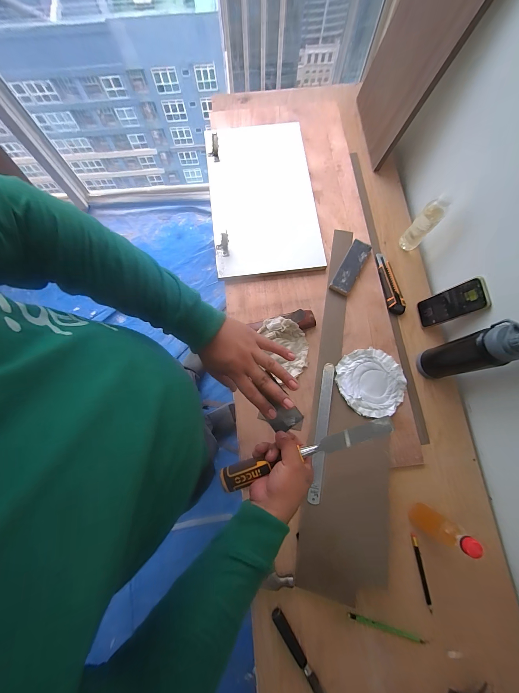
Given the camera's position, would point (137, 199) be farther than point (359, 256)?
Yes

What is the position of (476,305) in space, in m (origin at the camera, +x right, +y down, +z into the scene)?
(0.518, -0.097, 0.630)

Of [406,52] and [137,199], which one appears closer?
[406,52]

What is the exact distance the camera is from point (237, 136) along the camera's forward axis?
882 mm

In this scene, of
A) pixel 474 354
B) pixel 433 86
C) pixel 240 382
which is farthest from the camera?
pixel 433 86

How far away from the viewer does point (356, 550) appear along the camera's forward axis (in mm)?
563

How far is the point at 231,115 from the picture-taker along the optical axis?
3.008 feet

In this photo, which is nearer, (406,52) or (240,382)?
(240,382)

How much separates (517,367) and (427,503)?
15.73 inches

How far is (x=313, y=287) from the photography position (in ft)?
2.51

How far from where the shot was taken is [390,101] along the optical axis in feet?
2.62

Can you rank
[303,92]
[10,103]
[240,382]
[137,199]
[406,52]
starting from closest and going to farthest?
[240,382] → [406,52] → [303,92] → [10,103] → [137,199]

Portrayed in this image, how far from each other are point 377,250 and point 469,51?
0.44 metres

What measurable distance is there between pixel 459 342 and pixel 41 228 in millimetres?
753

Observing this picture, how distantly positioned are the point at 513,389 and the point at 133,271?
0.88 meters

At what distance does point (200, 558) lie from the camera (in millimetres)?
327

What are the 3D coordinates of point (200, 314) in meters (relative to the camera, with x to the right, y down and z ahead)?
(-0.083, -0.044, 0.368)

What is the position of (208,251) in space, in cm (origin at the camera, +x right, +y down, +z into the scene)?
(-29.1, -53.8, 149.6)

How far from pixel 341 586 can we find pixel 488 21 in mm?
1205

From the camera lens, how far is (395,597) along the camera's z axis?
581 millimetres

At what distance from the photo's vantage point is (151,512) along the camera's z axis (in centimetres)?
25.4

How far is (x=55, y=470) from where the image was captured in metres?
0.17

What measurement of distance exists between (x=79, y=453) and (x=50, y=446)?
0.02 m
